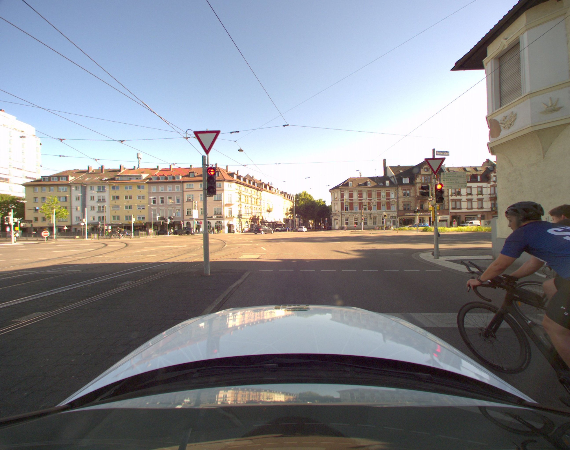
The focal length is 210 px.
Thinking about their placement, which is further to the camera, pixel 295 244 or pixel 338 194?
pixel 338 194

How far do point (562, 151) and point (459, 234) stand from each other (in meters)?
20.3

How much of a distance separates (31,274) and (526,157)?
53.2 ft

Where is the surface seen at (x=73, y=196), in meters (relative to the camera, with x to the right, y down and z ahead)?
(-59.20, -7.53, 58.68)

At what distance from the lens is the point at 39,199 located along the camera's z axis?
5891cm

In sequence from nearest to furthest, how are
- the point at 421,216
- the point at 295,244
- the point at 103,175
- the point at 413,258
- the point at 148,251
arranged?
the point at 413,258 < the point at 148,251 < the point at 295,244 < the point at 421,216 < the point at 103,175

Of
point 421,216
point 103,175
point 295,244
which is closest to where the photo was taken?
point 295,244

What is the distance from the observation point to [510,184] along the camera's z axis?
23.2 ft

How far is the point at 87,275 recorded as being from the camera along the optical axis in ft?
21.3

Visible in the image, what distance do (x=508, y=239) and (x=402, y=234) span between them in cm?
2567

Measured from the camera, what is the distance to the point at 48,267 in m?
8.05

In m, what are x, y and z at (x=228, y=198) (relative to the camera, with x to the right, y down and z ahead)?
(-16.67, -6.82, 58.43)

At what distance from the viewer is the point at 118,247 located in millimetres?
16570

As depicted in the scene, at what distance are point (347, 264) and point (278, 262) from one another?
105 inches

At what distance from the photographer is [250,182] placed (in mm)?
72069

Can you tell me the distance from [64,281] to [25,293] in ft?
3.17

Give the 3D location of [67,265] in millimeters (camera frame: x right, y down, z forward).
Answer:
(-8953, 1652, 8617)

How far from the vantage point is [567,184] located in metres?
5.62

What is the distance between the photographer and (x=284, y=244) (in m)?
16.0

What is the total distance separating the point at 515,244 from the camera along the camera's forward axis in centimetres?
187

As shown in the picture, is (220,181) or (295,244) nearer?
(295,244)

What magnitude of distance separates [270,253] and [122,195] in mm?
65869
